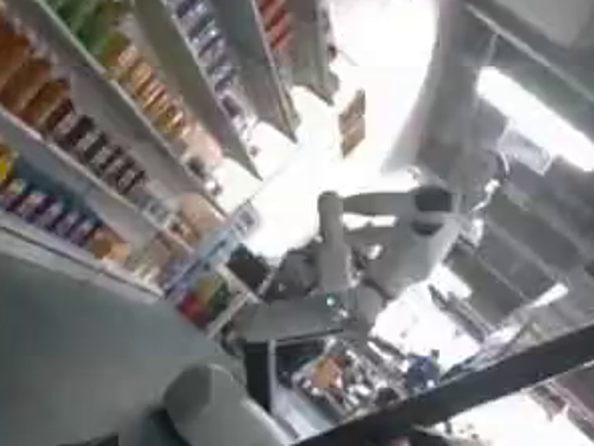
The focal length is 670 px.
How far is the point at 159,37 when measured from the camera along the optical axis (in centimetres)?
272.9

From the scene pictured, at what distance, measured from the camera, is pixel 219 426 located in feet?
7.392

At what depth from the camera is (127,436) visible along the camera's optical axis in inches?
74.73

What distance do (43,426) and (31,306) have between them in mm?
883

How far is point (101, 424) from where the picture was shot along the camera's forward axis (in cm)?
181.2

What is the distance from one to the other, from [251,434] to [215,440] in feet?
0.419

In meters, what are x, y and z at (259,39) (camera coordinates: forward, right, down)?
(3.106, -0.178, -0.825)

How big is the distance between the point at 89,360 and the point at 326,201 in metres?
1.013

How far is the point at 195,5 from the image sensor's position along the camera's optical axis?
8.466 feet

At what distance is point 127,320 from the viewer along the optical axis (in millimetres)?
3480

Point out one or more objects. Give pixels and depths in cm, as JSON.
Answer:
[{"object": "dark bar", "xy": [552, 358], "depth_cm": 41.3}]

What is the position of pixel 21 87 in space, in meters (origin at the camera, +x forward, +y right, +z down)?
(1.966, -0.828, -0.404)

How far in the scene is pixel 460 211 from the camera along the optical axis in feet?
7.822

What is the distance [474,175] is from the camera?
2.420 meters

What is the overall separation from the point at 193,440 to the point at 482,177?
1.365m
